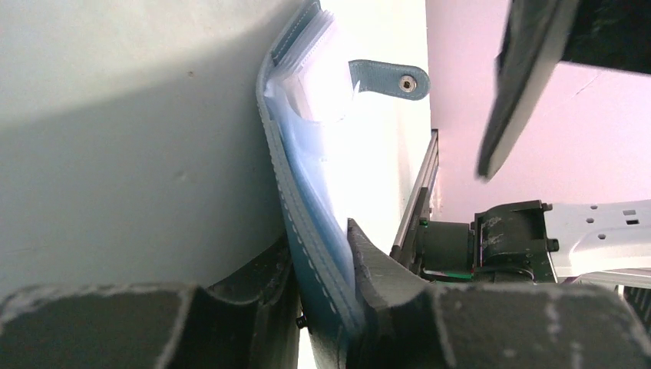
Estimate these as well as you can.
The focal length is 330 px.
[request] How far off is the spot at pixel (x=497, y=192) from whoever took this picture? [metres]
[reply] ~0.671 m.
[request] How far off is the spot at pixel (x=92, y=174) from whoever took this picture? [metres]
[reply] ~0.071 m.
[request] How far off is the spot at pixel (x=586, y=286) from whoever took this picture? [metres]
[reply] ~0.034 m.
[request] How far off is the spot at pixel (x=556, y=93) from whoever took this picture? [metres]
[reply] ~0.553 m.
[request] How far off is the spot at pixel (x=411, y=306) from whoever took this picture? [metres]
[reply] ~0.040 m.
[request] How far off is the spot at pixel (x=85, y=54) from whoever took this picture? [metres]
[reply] ~0.069 m.
